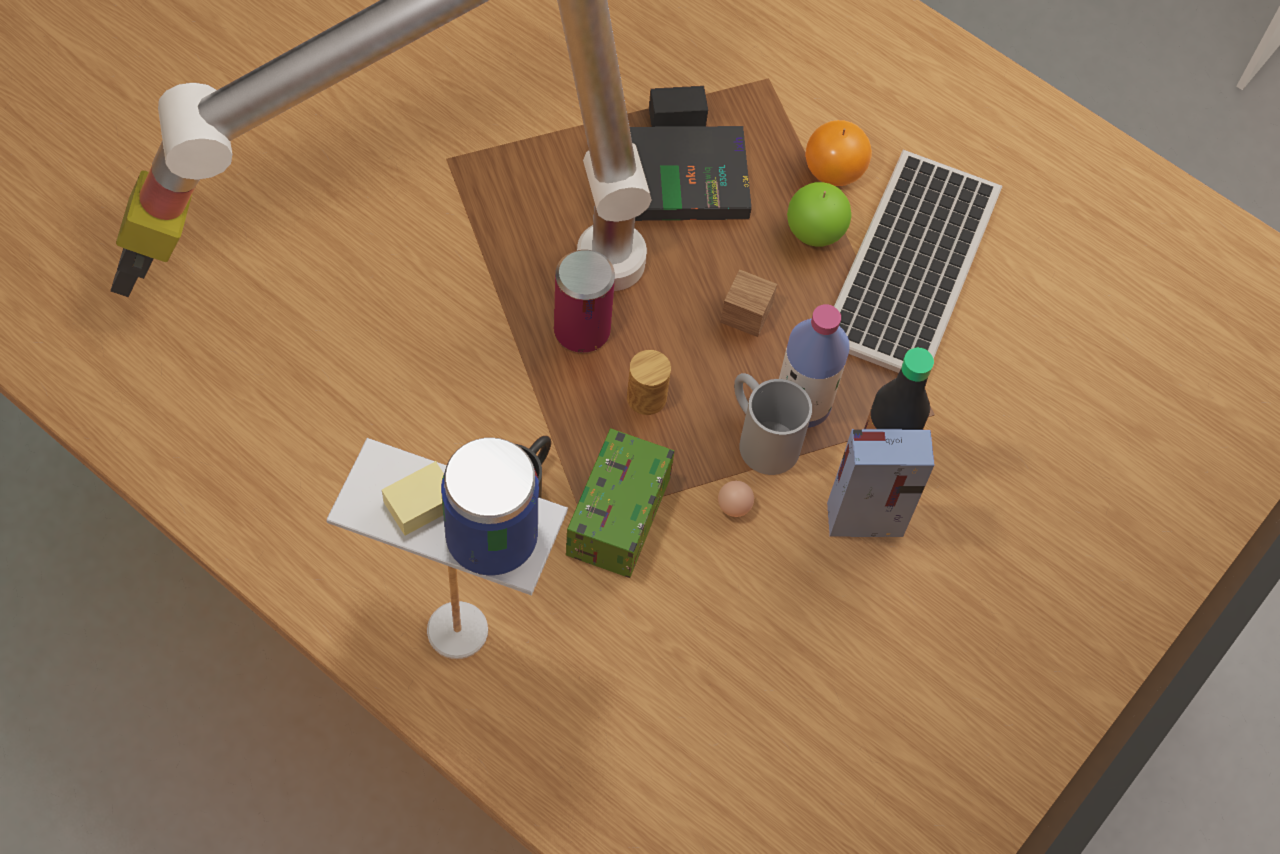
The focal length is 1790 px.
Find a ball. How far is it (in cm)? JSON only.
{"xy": [736, 498], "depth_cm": 194.8}
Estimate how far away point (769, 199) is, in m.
2.188
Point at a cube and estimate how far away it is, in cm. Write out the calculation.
Position in the image: (748, 303)
Edge pixels: (738, 328), (758, 277)
Size in the image = √((758 − 738)² + (328 − 277)²) = 55 px
True size ≈ 6.3 cm
Depth = focal length × true size ÷ size in the image = 1790 × 6.3 ÷ 55 = 205.0 cm
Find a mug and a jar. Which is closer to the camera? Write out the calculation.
Mug: pixel (775, 414), depth ≈ 201.8 cm
Jar: pixel (490, 506), depth ≈ 151.9 cm
Depths: 151.9 < 201.8
Closer: jar
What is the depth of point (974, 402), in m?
2.068
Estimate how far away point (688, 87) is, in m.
2.215
